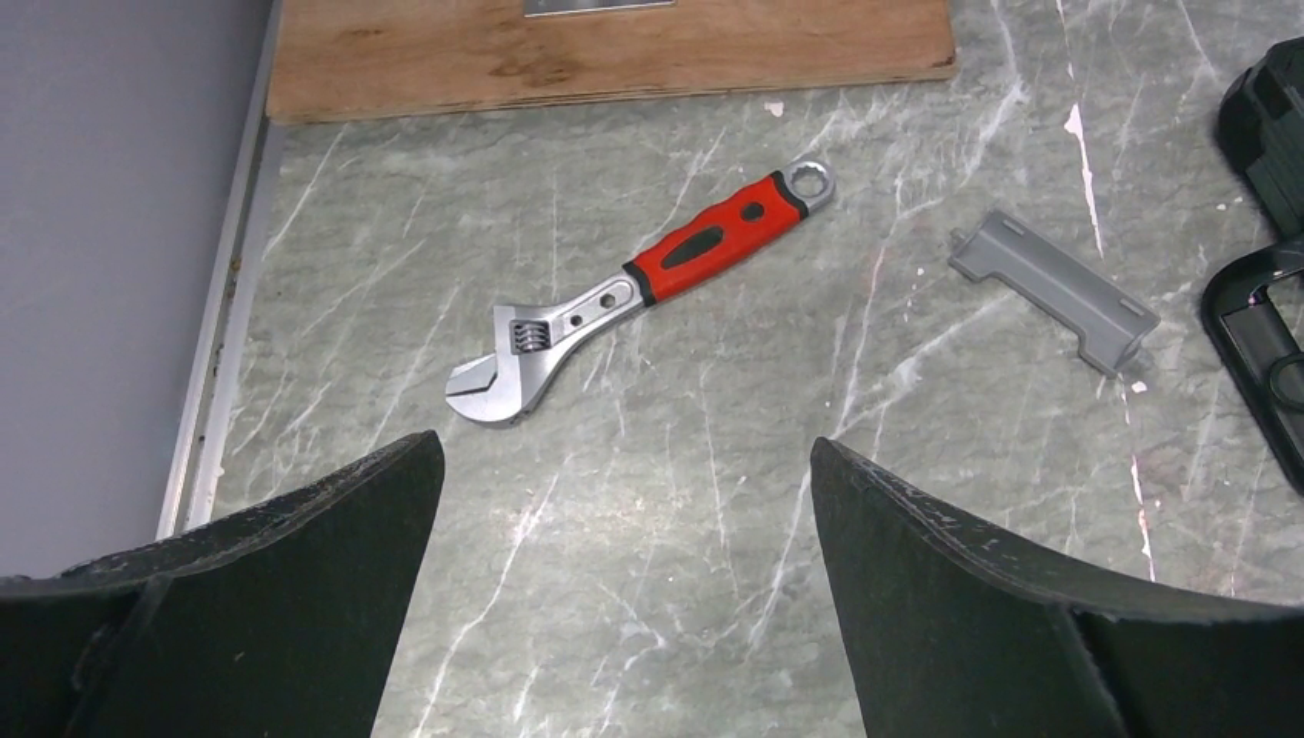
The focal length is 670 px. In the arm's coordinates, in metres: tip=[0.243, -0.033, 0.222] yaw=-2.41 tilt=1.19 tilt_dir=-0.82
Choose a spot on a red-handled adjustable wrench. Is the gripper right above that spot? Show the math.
Red-handled adjustable wrench: at (495, 385)
Spot straight below the gripper: (662, 525)
Gap right in the picture ~ -0.093 m
Gap up in the picture ~ 0.075 m
Picture right, in the arm's axes = (cos(yaw), sin(yaw)) = (cos(-2.41), sin(-2.41)) = (-0.744, -0.668)
Picture up, in the arm's axes = (-sin(yaw), cos(yaw)) = (0.668, -0.744)
Move = gap right * picture right + gap up * picture up = -0.093 * (-0.744, -0.668) + 0.075 * (0.668, -0.744) = (0.119, 0.006) m
New position = tip + move = (0.243, -0.033) + (0.119, 0.006) = (0.362, -0.027) m
Distance to move = sqrt(0.119**2 + 0.006**2) = 0.119 m
Lined up (within 0.02 m)? 0.119 >= 0.02, so no
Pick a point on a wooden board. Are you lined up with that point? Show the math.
Wooden board: at (377, 57)
Spot straight below the gripper: (662, 525)
Gap right in the picture ~ -0.188 m
Gap up in the picture ~ 0.299 m
Picture right, in the arm's axes = (cos(yaw), sin(yaw)) = (cos(-2.41), sin(-2.41)) = (-0.744, -0.668)
Picture up, in the arm's axes = (-sin(yaw), cos(yaw)) = (0.668, -0.744)
Move = gap right * picture right + gap up * picture up = -0.188 * (-0.744, -0.668) + 0.299 * (0.668, -0.744) = (0.340, -0.097) m
New position = tip + move = (0.243, -0.033) + (0.340, -0.097) = (0.583, -0.130) m
Distance to move = sqrt(0.340**2 + (-0.097)**2) = 0.354 m
Lined up (within 0.02 m)? 0.354 >= 0.02, so no
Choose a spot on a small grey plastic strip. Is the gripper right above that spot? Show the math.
Small grey plastic strip: at (1007, 254)
Spot straight below the gripper: (662, 525)
Gap right in the picture ~ 0.193 m
Gap up in the picture ~ 0.146 m
Picture right, in the arm's axes = (cos(yaw), sin(yaw)) = (cos(-2.41), sin(-2.41)) = (-0.744, -0.668)
Picture up, in the arm's axes = (-sin(yaw), cos(yaw)) = (0.668, -0.744)
Move = gap right * picture right + gap up * picture up = 0.193 * (-0.744, -0.668) + 0.146 * (0.668, -0.744) = (-0.046, -0.238) m
New position = tip + move = (0.243, -0.033) + (-0.046, -0.238) = (0.197, -0.271) m
Distance to move = sqrt((-0.046)**2 + (-0.238)**2) = 0.242 m
Lined up (within 0.02 m)? 0.242 >= 0.02, so no
